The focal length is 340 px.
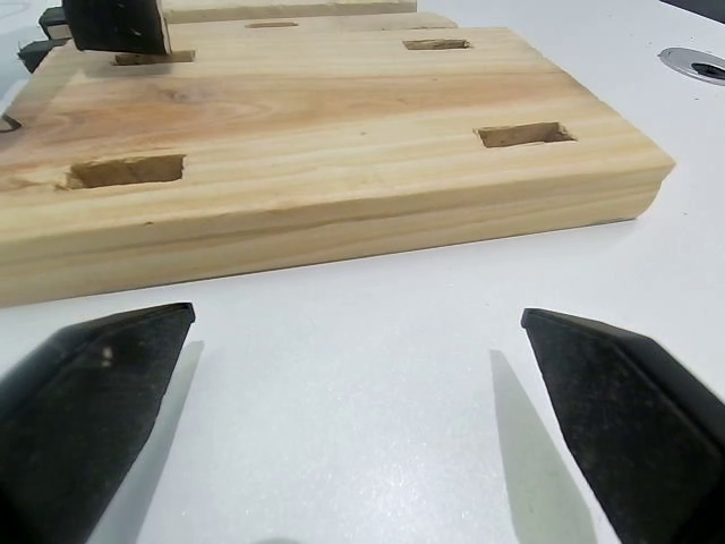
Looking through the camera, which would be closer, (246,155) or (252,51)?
(246,155)

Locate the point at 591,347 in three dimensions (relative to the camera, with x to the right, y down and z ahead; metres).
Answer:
(0.046, 0.011, 0.069)

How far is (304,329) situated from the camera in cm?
11.4

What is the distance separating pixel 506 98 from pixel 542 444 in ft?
0.475

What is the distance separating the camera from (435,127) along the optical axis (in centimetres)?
13.9

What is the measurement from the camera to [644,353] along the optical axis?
0.061 metres

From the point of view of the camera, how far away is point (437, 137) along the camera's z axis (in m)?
0.134

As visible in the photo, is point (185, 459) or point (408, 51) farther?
point (408, 51)

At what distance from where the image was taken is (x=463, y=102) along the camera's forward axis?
0.501 ft

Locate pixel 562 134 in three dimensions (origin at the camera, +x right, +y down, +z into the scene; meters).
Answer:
(0.084, -0.066, 0.144)

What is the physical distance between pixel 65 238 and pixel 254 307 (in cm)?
5.8

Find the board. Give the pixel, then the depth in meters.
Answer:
[318,101], 0.149 meters

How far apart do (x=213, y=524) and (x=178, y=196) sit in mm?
93

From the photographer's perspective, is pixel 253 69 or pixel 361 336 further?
pixel 253 69

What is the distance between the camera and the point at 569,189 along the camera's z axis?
0.424ft

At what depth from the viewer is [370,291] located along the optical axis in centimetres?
12.3

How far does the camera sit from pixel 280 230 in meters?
0.116

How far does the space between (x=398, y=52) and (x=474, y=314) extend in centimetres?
15.1
